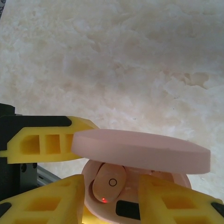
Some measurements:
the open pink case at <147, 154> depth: 66 mm
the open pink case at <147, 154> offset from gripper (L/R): 13 mm right
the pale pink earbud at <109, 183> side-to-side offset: 1 mm left
